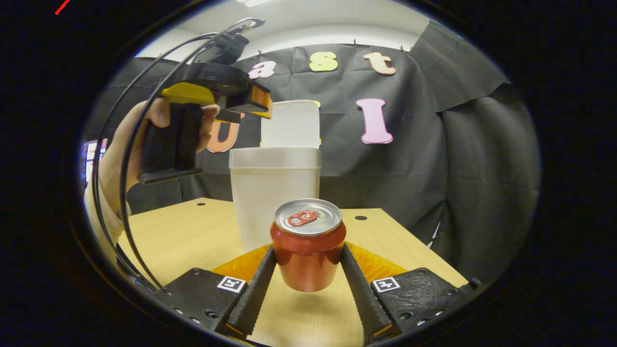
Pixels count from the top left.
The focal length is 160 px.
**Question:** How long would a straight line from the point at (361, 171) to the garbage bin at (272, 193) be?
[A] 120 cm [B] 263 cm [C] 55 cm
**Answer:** [C]

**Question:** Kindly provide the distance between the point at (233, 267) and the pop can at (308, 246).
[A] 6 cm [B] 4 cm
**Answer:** [A]

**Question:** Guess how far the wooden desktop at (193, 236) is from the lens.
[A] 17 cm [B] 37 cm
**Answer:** [B]

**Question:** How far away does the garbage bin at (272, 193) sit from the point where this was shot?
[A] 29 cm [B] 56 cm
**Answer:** [A]

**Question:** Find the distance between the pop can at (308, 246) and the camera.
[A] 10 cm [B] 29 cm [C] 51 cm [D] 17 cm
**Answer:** [A]

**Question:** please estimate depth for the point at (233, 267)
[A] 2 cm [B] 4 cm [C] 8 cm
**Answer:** [C]

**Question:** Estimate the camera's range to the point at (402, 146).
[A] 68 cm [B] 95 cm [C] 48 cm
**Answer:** [A]

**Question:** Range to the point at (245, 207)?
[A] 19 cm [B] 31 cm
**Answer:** [B]

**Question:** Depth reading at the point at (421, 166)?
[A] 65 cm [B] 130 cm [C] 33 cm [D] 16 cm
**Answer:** [A]

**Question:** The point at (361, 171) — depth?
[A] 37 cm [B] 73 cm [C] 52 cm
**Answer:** [B]

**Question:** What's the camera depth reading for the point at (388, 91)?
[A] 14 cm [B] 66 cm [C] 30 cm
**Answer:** [B]

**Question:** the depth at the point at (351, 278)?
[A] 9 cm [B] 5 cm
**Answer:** [A]

